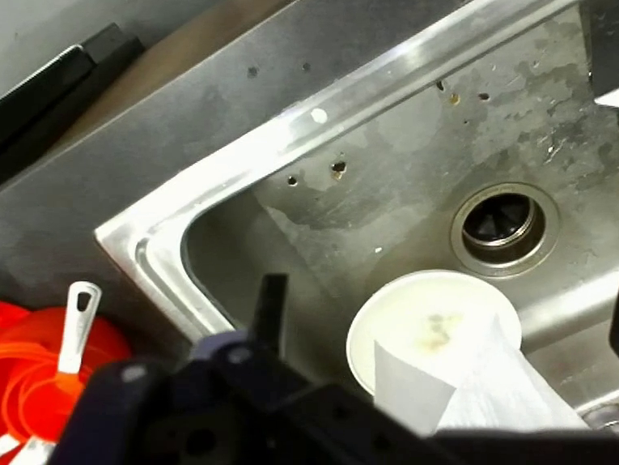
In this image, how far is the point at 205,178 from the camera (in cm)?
43.4

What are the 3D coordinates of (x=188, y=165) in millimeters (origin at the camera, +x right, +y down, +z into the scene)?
(-87, -48, 435)

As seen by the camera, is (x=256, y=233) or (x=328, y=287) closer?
(x=256, y=233)

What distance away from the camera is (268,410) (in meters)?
0.096

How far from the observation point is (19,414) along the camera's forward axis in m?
0.465

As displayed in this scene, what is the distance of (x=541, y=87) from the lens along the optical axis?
1.733 ft

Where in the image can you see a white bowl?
[417, 313]

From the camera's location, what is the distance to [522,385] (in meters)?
0.382

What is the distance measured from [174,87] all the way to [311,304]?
31.2 centimetres

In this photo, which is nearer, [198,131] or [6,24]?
[198,131]

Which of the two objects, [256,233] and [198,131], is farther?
[256,233]

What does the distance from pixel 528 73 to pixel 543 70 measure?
0.013 metres

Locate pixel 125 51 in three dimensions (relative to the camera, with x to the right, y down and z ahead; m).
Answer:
(-0.349, -0.343, 1.156)

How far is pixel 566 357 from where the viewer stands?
0.619 meters

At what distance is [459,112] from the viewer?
1.780ft

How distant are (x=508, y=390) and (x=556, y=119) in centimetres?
28.8

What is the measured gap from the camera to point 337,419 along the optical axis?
0.089 metres

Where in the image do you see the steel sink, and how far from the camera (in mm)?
(393, 199), 594 mm

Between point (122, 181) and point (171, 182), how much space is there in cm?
3.7
